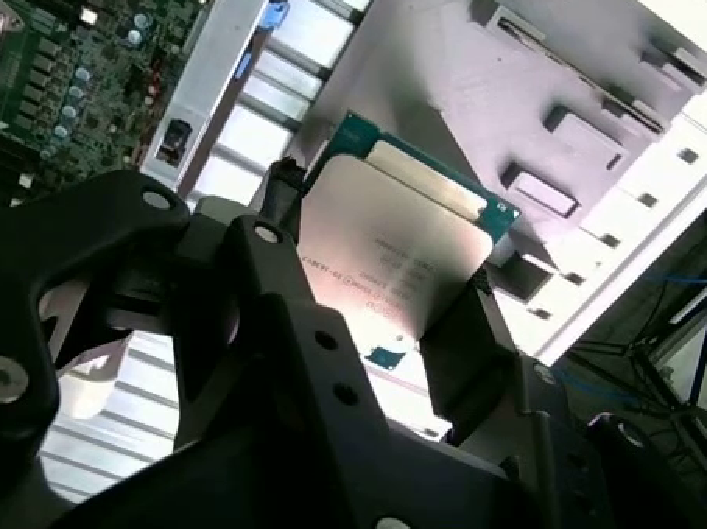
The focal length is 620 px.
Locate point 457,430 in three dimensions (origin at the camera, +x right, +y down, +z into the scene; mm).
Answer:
(21, 34, 127)

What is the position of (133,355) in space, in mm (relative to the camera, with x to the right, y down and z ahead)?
(-186, 77, 508)

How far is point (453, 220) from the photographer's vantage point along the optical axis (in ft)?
0.499

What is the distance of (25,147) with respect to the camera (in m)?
0.385

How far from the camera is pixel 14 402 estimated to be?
6.3 centimetres

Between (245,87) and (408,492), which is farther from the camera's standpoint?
(245,87)

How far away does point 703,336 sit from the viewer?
56.27 inches

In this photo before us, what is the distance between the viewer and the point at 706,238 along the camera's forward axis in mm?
1447

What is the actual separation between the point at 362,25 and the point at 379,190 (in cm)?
26.7

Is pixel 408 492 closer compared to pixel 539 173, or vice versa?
pixel 408 492

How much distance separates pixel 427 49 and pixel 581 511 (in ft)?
1.155

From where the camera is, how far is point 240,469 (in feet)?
0.241

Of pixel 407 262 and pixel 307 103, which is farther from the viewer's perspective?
pixel 307 103

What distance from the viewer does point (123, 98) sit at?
1.245ft

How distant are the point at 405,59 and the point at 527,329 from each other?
25.2 centimetres

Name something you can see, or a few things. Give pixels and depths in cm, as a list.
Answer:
- cpu (400, 240): 15.1 cm

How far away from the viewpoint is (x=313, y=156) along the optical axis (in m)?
0.423

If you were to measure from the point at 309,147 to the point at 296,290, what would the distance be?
32.8 centimetres
